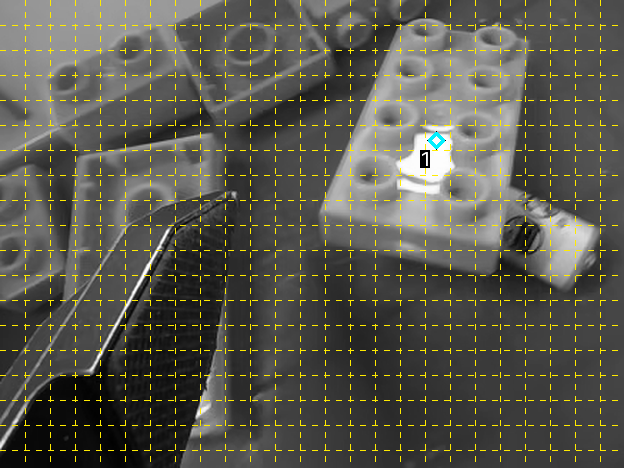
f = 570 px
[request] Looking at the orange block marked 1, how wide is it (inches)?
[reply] 1.2in
